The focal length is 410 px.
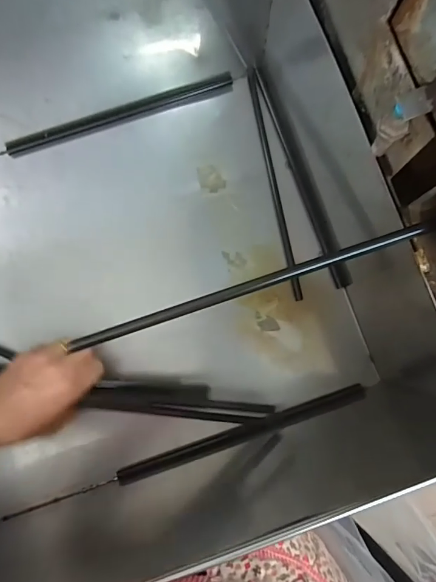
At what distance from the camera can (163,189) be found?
533 millimetres

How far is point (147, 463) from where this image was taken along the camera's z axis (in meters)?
0.439

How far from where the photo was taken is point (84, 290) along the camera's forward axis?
1.673 ft

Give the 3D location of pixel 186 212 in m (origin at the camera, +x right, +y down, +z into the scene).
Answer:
(-0.042, -0.104, 0.545)

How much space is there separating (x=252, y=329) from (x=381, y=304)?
0.475 feet

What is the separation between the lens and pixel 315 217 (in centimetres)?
47.2

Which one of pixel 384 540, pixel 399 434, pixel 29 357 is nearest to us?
pixel 29 357

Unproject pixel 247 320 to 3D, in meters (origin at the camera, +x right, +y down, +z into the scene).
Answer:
(0.034, 0.034, 0.468)

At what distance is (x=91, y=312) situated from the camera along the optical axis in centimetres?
51.3

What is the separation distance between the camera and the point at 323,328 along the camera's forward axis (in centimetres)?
46.6

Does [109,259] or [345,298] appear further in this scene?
[109,259]

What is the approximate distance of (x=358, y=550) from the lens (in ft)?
1.579

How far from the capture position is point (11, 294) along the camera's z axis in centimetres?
46.8

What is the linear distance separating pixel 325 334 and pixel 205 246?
197mm

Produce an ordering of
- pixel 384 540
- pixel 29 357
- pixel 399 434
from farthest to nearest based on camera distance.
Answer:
pixel 384 540, pixel 399 434, pixel 29 357

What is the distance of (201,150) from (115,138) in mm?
108

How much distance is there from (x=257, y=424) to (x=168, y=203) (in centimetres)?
29.8

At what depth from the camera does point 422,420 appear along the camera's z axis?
1.363 feet

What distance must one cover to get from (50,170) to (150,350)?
25.2cm

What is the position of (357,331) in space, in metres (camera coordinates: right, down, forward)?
(0.160, 0.046, 0.466)

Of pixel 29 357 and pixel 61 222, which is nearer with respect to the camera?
pixel 29 357

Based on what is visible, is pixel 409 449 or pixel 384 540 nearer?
pixel 409 449

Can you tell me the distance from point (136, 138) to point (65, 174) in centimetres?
9.7
